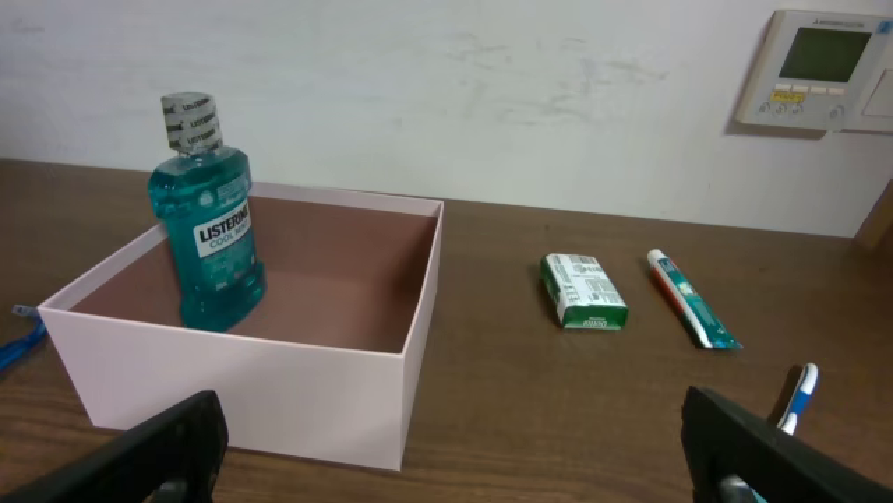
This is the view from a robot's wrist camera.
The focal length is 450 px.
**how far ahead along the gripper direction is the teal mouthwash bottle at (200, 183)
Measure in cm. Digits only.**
21.2

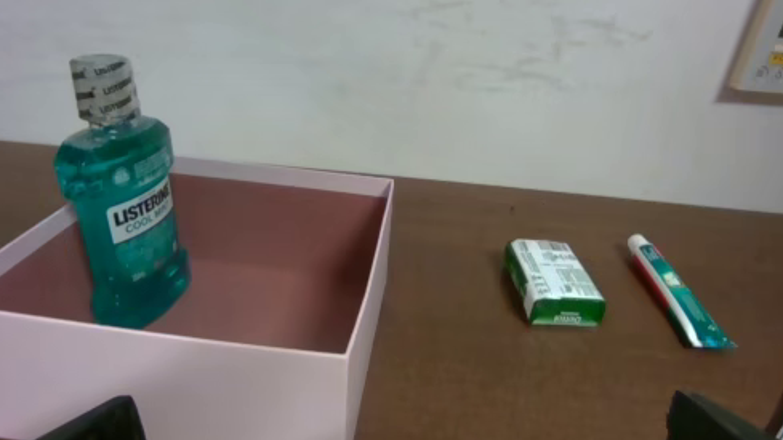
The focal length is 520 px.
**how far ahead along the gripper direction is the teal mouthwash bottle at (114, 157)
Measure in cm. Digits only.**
21.3

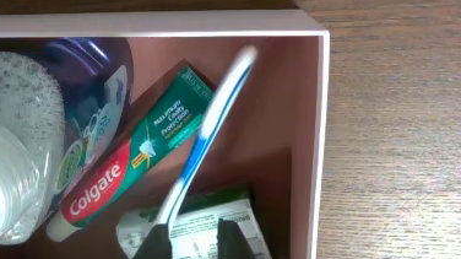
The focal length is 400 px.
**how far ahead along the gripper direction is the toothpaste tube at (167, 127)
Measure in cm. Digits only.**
12.9

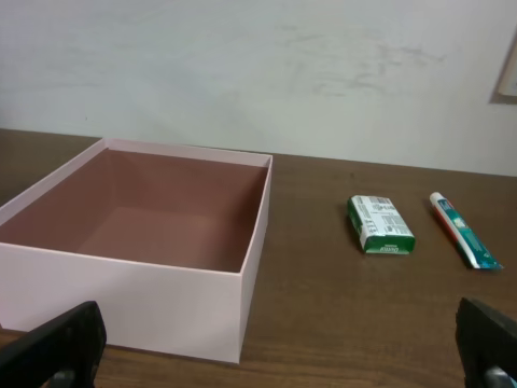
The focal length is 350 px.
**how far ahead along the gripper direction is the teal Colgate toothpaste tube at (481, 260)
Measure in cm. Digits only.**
25.0

